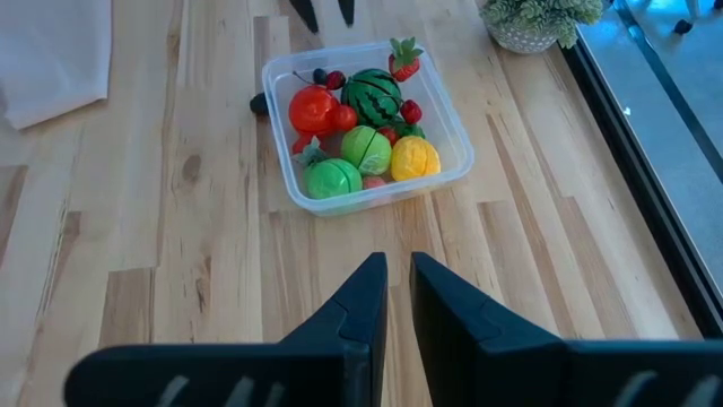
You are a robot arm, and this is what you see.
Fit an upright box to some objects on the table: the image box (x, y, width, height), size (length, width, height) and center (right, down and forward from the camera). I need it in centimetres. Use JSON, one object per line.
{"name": "clear plastic container", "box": [262, 42, 212, 174], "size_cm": [18.0, 17.9, 7.4], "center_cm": [0.0, -7.4, 38.9]}

